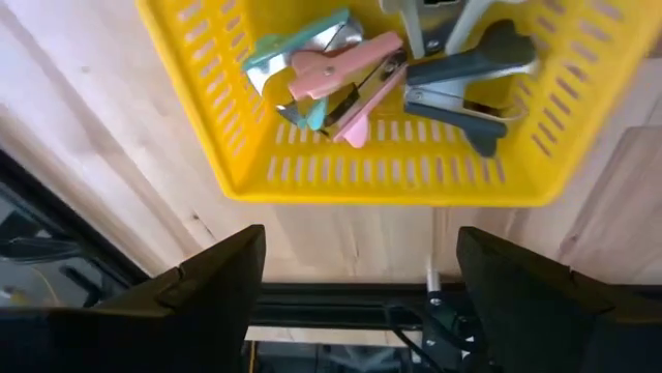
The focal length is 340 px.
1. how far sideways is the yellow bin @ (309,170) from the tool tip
Roughly 2.2 centimetres left.
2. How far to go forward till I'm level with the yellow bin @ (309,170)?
6.8 centimetres ahead.
